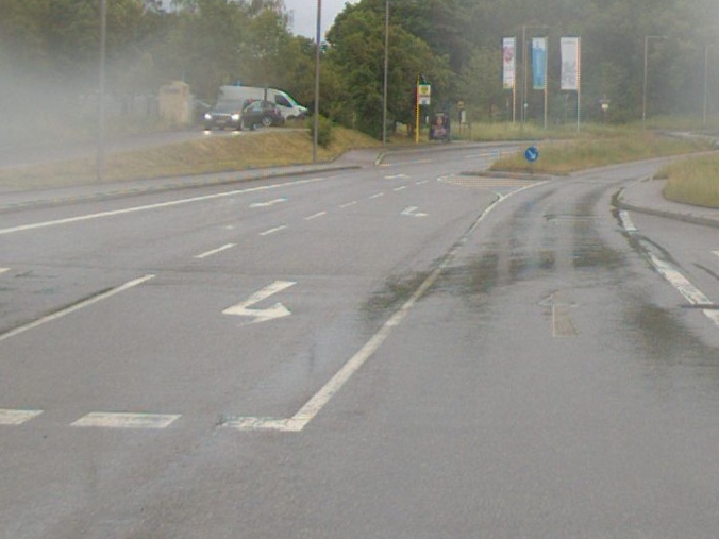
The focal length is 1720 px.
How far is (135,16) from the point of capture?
7877 centimetres

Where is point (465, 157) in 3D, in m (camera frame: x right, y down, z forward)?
(4.29, -4.33, 69.93)

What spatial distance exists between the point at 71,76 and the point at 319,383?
62.3 metres

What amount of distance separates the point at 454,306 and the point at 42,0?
5266cm

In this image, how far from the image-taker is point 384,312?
1502cm

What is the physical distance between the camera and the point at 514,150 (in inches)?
3040

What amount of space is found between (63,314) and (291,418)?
547cm

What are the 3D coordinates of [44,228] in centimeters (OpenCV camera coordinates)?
(-427, -57, 2441)

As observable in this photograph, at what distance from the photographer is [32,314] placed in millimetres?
14274

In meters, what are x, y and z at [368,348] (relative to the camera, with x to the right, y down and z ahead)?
(0.08, 0.54, 12.68)

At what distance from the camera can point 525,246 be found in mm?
70197

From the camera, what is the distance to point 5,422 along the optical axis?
925 cm

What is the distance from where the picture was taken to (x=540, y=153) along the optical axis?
7717 cm

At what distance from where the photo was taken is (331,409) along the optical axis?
9.62 m

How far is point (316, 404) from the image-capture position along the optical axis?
32.3ft
